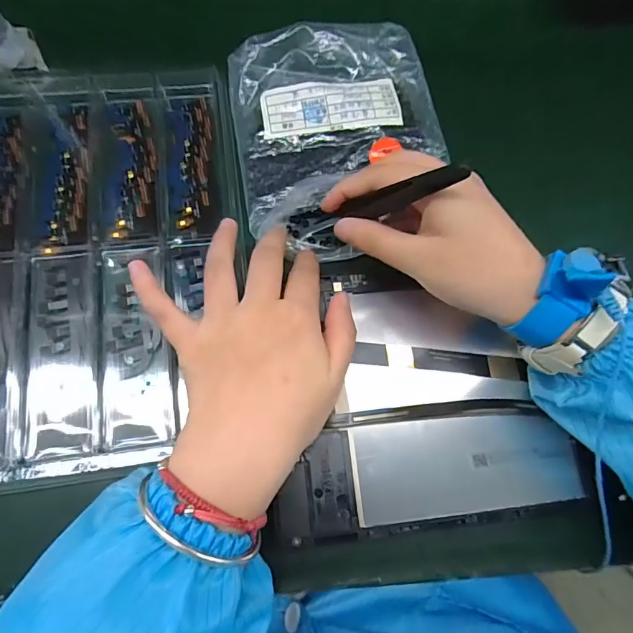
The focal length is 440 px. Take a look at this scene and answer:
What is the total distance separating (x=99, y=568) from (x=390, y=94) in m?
0.326

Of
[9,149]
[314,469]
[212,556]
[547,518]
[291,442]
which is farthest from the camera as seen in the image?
[9,149]

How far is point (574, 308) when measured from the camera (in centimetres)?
20.1

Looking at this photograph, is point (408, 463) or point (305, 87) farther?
point (305, 87)

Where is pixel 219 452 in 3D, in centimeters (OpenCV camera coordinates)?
(-4.2, 5.9, 19.1)

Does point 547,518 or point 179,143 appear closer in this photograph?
point 547,518

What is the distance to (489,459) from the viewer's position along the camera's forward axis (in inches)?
9.85

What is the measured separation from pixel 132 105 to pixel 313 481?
0.288 meters

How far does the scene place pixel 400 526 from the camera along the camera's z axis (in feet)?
0.780

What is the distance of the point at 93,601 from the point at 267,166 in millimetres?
257

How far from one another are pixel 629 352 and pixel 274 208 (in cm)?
21.5

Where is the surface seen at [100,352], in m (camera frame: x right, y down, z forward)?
(-0.128, 0.021, 0.262)

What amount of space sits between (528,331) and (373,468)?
0.109m

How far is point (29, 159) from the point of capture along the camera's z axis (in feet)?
0.990

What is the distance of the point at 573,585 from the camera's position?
3.126 feet

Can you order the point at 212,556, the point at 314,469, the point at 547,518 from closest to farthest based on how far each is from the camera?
the point at 212,556, the point at 314,469, the point at 547,518

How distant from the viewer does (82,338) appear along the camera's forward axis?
0.264 meters

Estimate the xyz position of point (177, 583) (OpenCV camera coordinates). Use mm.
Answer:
(-55, 105, 174)

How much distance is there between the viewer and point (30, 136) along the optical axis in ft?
1.015

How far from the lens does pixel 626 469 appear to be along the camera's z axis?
0.696ft

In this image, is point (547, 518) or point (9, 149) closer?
point (547, 518)

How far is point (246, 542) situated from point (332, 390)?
0.078 metres

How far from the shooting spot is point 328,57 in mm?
317
